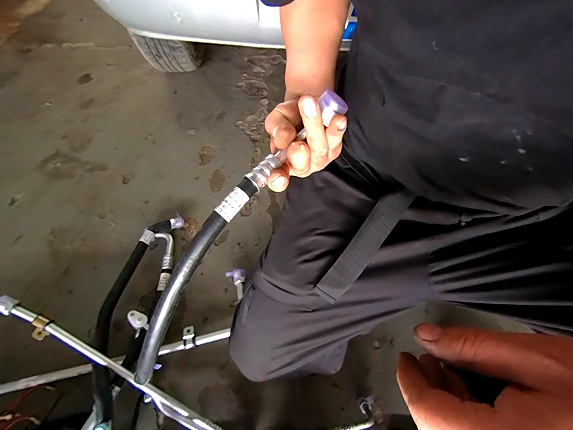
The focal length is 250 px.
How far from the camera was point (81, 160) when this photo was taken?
777 mm

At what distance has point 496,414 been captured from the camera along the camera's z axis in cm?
11.6

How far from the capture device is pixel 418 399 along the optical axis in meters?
0.144

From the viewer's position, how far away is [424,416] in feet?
0.449

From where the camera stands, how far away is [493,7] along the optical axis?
15.0 cm

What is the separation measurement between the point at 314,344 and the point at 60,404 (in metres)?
0.468

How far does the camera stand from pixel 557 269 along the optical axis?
0.243 m

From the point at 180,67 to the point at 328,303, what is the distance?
3.214 ft

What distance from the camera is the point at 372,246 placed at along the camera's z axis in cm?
30.5

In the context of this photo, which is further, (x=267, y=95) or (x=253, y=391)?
(x=267, y=95)

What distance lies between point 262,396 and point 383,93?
528mm

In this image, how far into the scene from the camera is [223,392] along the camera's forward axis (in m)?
0.471

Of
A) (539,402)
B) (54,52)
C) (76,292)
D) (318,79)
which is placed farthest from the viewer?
(54,52)

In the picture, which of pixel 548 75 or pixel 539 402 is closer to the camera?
pixel 539 402

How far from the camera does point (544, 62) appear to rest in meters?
0.148

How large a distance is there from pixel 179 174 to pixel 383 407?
74.4 centimetres

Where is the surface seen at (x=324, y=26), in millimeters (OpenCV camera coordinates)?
(48, -239, 321)

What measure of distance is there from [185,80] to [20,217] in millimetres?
692

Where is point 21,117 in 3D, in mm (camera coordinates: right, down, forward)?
(-927, -342, 885)

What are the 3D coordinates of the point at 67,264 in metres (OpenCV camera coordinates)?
(-0.515, 0.117, 0.594)

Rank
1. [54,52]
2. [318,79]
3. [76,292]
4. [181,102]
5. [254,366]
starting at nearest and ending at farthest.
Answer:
1. [318,79]
2. [254,366]
3. [76,292]
4. [181,102]
5. [54,52]

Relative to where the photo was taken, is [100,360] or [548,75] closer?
[548,75]

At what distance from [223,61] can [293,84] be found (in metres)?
0.941
